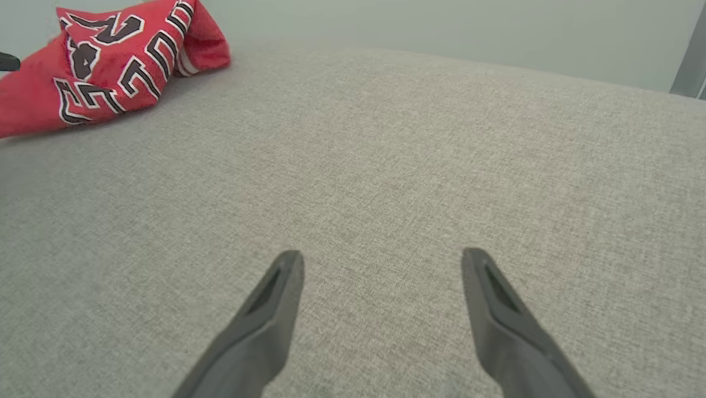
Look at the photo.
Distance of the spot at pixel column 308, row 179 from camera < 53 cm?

Yes

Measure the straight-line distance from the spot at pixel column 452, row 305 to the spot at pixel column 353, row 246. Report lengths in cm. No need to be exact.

6 cm

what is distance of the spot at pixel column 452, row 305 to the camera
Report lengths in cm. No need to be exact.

16 cm

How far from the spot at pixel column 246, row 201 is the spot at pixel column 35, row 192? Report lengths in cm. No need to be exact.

17 cm

